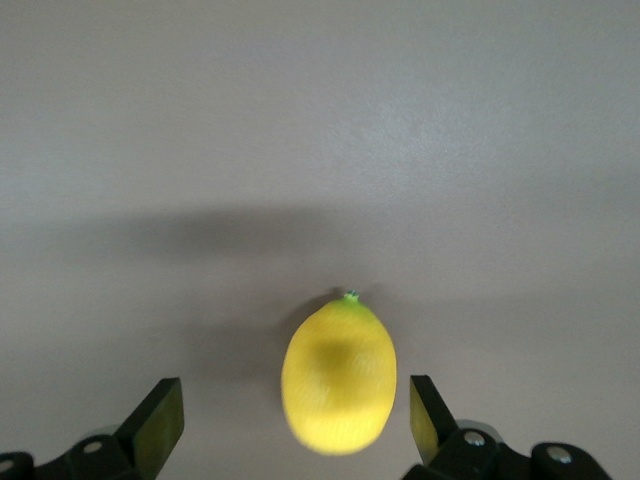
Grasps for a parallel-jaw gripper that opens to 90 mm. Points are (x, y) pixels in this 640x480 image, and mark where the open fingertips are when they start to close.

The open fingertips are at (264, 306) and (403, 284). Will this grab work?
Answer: No

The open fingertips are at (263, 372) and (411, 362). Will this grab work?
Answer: Yes

